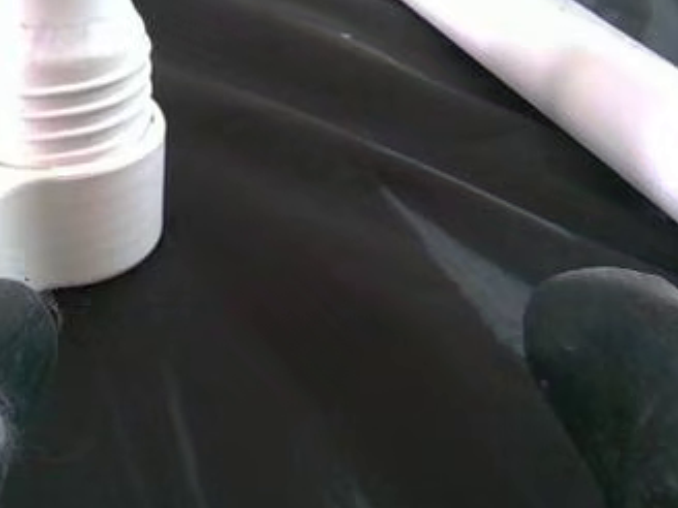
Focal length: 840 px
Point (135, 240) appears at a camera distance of twenty centimetres.
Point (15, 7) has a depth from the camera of sixteen centimetres.
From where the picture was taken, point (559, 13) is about thirty-three centimetres away.
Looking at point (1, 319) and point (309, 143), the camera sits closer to point (1, 319).
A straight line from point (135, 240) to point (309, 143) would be nine centimetres long.
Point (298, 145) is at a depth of twenty-seven centimetres.
